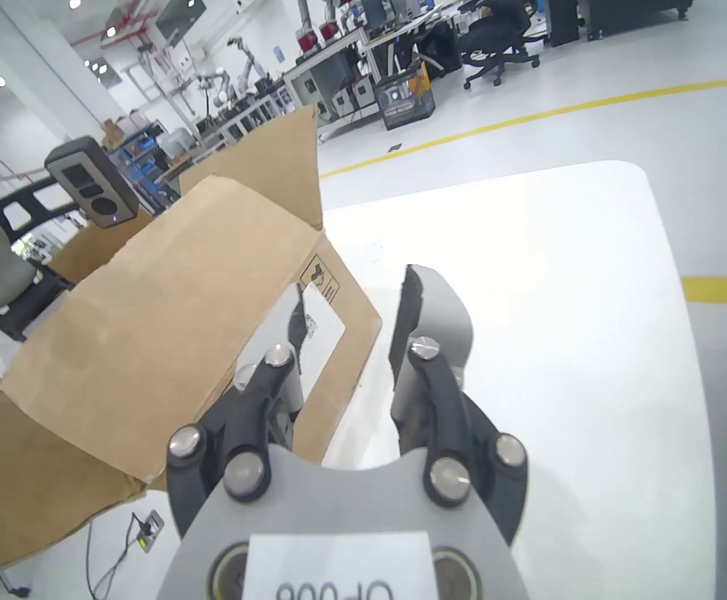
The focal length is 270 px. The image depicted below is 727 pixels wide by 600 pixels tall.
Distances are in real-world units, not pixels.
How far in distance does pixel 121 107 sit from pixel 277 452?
687.2cm

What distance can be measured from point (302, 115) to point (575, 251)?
1.085 ft

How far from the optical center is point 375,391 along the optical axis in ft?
1.016

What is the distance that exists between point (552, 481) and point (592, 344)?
126 mm

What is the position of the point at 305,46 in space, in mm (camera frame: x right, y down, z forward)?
(-566, -2898, 3055)

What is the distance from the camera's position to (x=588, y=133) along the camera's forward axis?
1368 millimetres

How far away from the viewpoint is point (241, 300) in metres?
0.213

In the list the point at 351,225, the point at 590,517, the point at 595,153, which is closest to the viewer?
the point at 590,517

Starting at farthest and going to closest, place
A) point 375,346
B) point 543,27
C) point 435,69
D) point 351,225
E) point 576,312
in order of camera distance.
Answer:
1. point 435,69
2. point 543,27
3. point 351,225
4. point 375,346
5. point 576,312

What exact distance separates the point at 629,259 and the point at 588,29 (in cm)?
345.3

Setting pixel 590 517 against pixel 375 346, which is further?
pixel 375 346

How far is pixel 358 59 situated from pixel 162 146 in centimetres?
360.0

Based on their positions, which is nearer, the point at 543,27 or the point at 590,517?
the point at 590,517

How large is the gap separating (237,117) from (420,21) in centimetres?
313.5

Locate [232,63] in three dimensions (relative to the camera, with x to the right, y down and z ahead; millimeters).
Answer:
(-2253, -4271, 4835)

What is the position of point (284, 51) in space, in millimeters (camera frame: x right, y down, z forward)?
(-1237, -4349, 4688)

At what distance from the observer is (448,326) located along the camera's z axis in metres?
0.089

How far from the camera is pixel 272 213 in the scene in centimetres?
24.3

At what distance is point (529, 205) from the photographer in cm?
37.8

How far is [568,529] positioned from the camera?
17.0 cm

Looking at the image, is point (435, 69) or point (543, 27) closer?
point (543, 27)

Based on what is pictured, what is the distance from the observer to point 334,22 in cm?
314.4

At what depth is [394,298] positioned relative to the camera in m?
0.387
